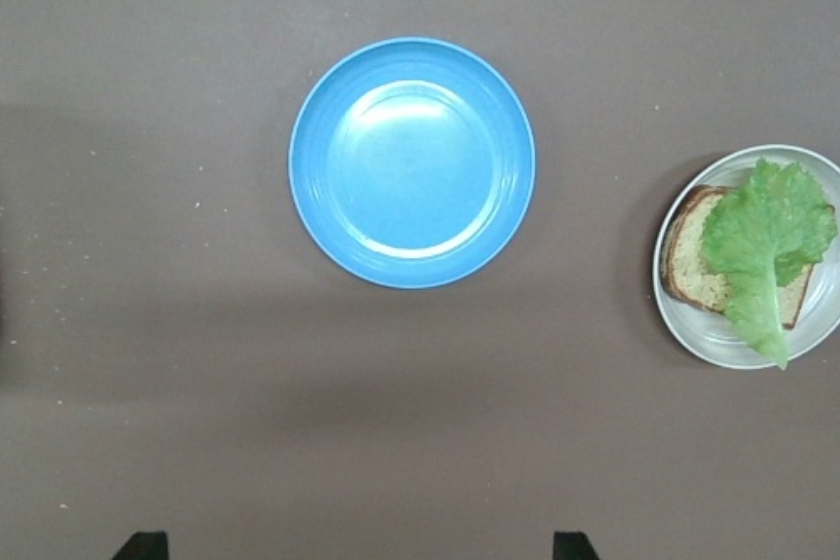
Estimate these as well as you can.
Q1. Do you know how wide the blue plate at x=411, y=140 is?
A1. 0.198 metres.

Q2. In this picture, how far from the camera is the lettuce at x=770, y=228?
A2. 0.537 metres.

